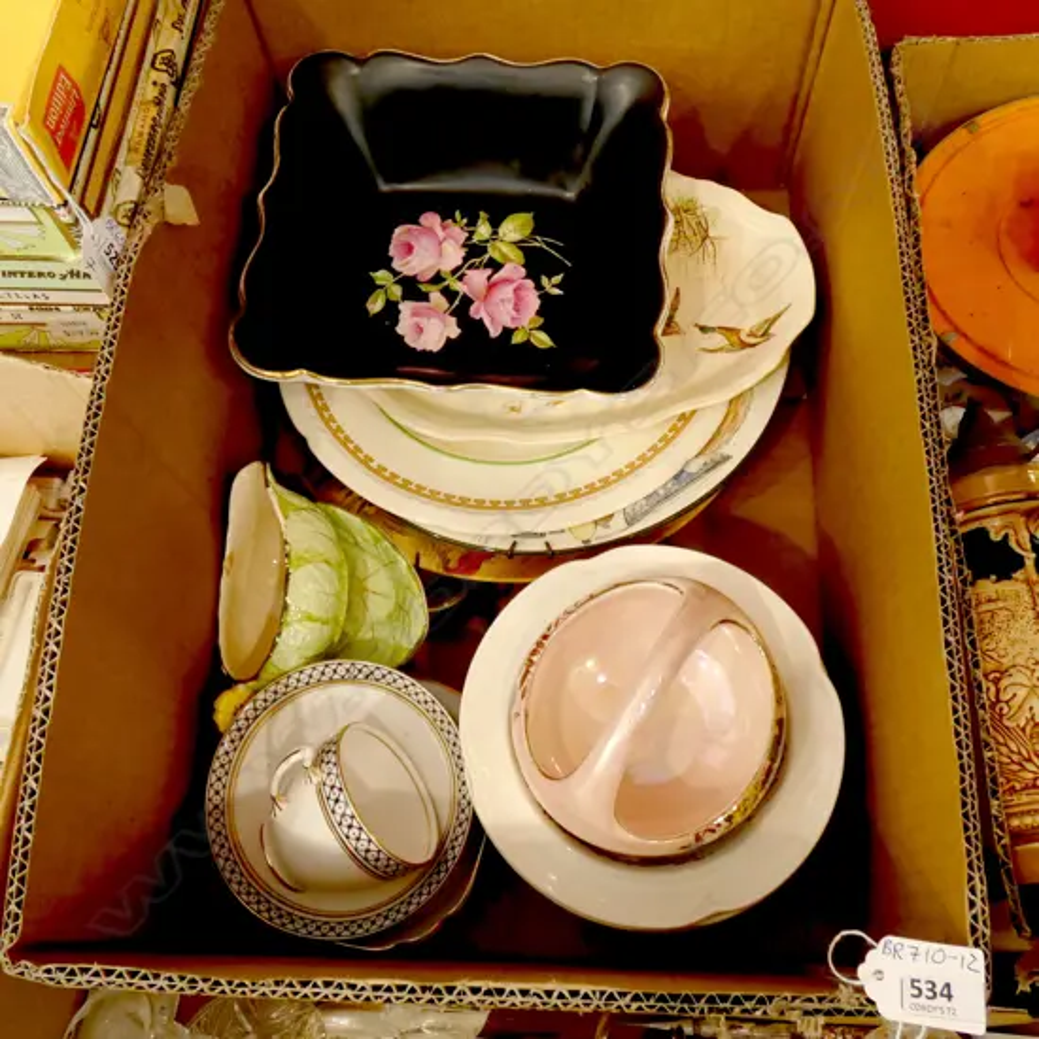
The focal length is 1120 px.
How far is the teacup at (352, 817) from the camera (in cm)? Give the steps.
Edge pixels: (262, 824), (442, 824)
Physical size ≈ 7.8 cm
Apparent size = 442 - 262 = 180 px
Distance = focal length · physical size / apparent size = 1120 · 7.8 / 180 = 48.5 cm
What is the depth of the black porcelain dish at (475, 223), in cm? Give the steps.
Edge pixels: (257, 223), (667, 223)
Physical size ≈ 21.7 cm
Apparent size = 667 - 257 = 410 px
Distance = focal length · physical size / apparent size = 1120 · 21.7 / 410 = 59.3 cm
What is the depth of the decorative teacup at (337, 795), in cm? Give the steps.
Edge pixels: (261, 826), (442, 826)
Physical size ≈ 7.9 cm
Apparent size = 442 - 261 = 181 px
Distance = focal length · physical size / apparent size = 1120 · 7.9 / 181 = 48.9 cm
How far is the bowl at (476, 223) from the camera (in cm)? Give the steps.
Edge pixels: (256, 223), (667, 223)
Physical size ≈ 21.8 cm
Apparent size = 667 - 256 = 411 px
Distance = focal length · physical size / apparent size = 1120 · 21.8 / 411 = 59.4 cm
